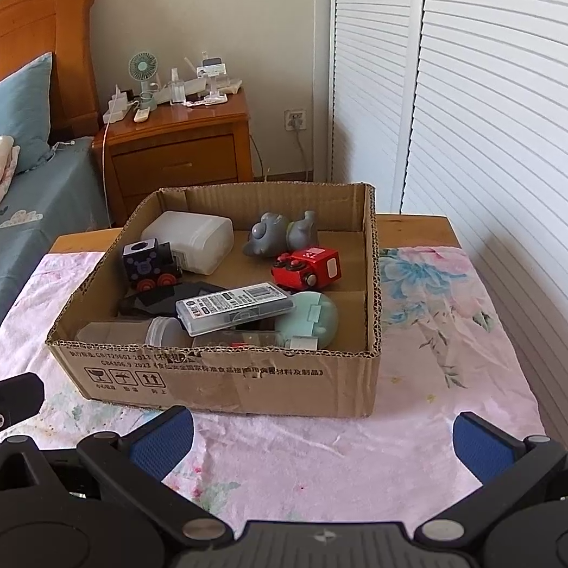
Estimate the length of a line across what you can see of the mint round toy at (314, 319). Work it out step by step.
Physical size ≈ 5.0 cm
Opposite edges: (276, 319), (338, 320)
Size in the image = √((338 − 276)² + (320 − 319)²) = 62 px
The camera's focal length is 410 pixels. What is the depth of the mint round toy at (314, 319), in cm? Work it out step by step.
Depth = focal length × physical size / size in the image = 410 × 5.0 / 62 = 33.1 cm
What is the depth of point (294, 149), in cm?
153.9
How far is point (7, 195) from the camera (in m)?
0.801
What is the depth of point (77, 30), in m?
0.844
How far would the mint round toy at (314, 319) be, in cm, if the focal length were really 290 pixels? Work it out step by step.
Depth = focal length × physical size / size in the image = 290 × 5.0 / 62 = 23.4 cm
